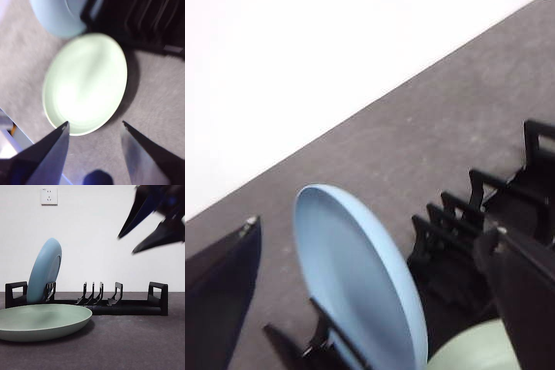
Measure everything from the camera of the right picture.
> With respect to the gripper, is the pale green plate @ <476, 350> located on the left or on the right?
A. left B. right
B
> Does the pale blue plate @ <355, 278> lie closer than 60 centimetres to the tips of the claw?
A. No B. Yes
B
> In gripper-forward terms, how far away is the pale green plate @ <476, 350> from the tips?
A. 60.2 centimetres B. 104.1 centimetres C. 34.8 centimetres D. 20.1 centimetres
D
